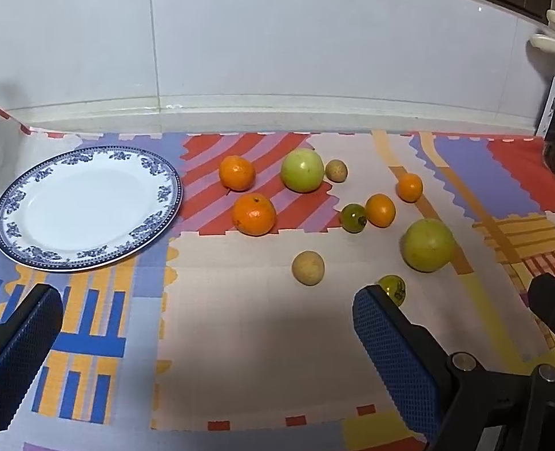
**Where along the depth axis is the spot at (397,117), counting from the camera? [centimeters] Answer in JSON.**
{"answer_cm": 50.4}

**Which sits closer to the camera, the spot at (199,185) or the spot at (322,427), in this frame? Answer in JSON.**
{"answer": "spot at (322,427)"}

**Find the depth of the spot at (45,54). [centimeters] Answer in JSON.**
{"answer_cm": 35.9}

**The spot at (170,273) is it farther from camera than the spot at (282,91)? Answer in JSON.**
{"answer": false}

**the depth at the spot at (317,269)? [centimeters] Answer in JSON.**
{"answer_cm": 29.6}

